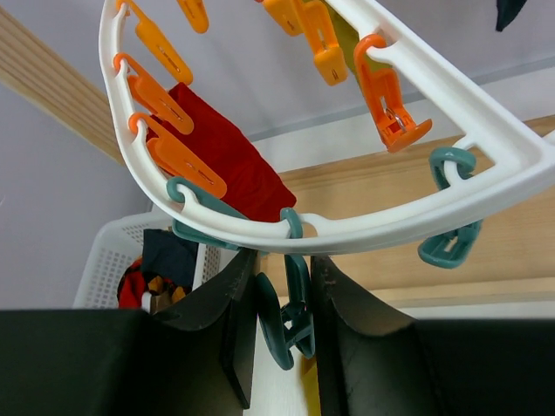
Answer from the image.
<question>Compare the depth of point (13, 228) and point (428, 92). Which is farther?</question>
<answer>Point (13, 228)</answer>
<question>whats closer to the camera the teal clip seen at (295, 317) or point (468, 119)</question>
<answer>Point (468, 119)</answer>
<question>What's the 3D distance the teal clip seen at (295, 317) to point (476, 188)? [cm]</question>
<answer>7.8 cm</answer>
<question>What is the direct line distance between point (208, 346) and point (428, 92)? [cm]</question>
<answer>11.2 cm</answer>
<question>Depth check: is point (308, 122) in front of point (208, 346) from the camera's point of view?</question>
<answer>Nope</answer>
